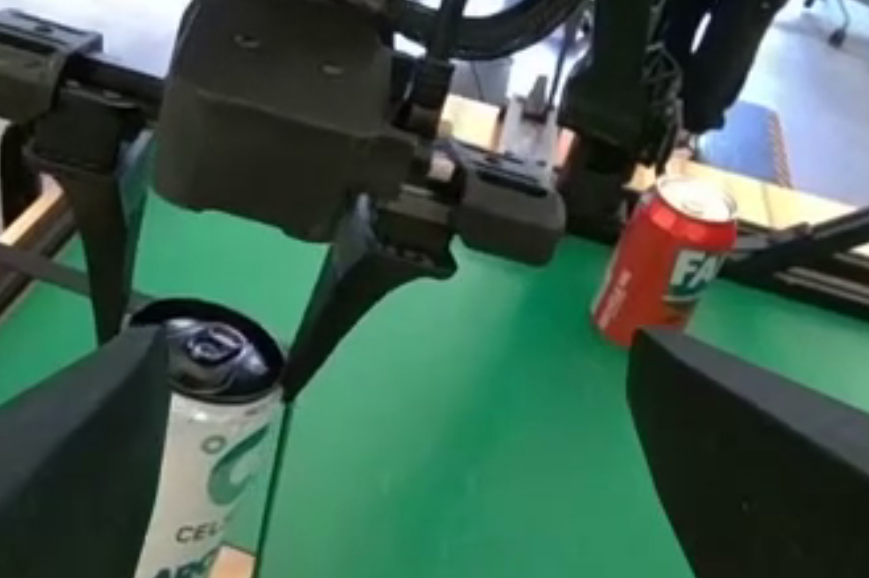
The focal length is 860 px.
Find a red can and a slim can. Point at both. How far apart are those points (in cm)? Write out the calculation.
Red can: at (680, 233), depth: about 54.5 cm
Slim can: at (223, 352), depth: about 28.1 cm
Offset across the image: about 26.3 cm
Depth offset = 54.5 - 28.1 = 26.4 cm
Total distance = sqrt(offset across the image^2 + depth offset^2) = sqrt(26.3^2 + 26.4^2) = 37.3 cm
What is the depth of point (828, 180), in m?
2.57
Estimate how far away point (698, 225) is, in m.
0.54
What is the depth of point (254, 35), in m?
0.21
